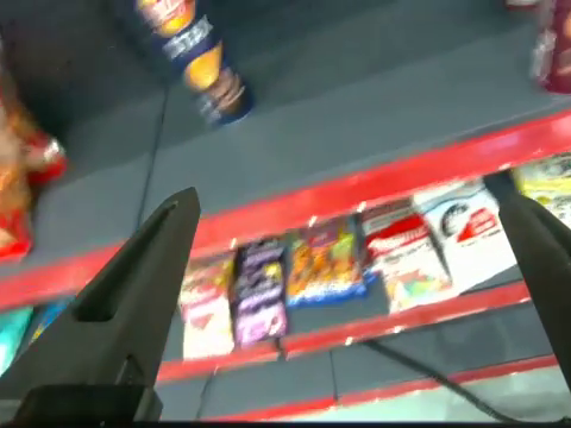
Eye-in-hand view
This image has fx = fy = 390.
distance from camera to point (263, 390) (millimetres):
1132
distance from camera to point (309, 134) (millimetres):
458
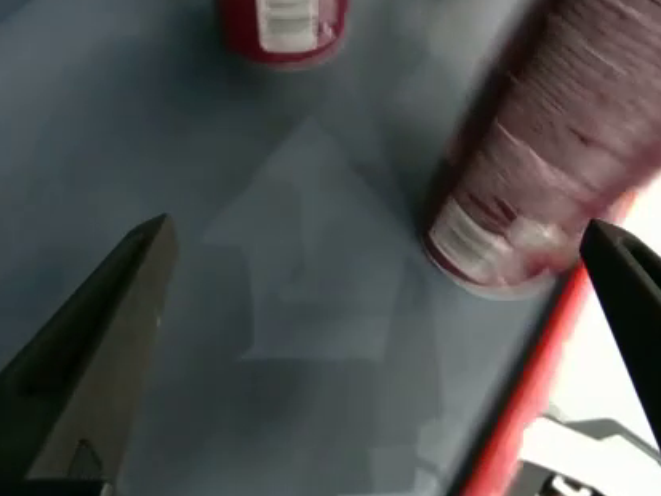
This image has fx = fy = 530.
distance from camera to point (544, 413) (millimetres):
208
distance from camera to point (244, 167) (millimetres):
239
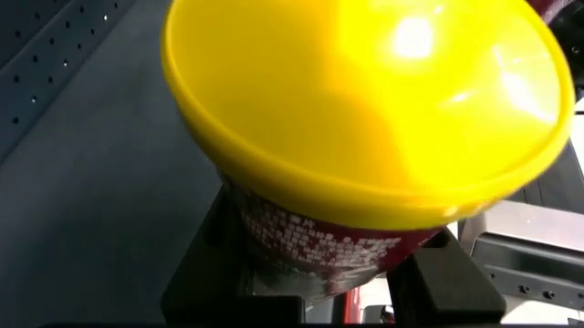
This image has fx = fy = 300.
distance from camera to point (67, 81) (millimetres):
300
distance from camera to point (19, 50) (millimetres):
247
